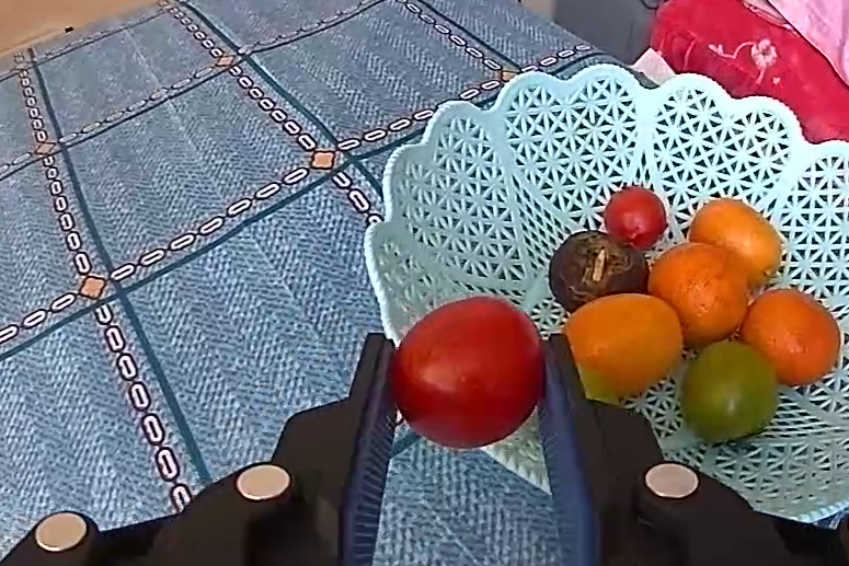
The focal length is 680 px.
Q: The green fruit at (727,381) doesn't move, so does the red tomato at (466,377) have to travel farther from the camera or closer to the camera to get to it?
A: Farther.
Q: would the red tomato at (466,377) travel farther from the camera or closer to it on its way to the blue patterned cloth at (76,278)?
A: Farther.
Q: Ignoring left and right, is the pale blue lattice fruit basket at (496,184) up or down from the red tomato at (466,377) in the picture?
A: Up.
